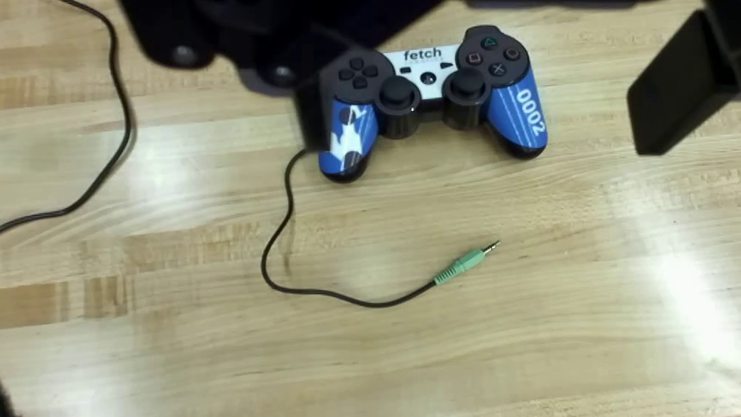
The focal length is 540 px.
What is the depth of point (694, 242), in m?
0.301
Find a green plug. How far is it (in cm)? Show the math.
Location: (471, 259)
Edges: (434, 281), (499, 242)
Size in the image = √((499 − 434)² + (281 − 242)²) = 76 px
Actual size ≈ 4.2 cm
Distance = focal length × actual size / size in the image = 540 × 4.2 / 76 = 29.8 cm
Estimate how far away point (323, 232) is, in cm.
30.2
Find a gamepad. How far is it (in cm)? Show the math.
Location: (461, 83)
Edges: (329, 114), (537, 88)
Size in the image = √((537 − 329)² + (114 − 88)²) = 210 px
Actual size ≈ 11.7 cm
Distance = focal length × actual size / size in the image = 540 × 11.7 / 210 = 30.1 cm
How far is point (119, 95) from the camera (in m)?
0.331
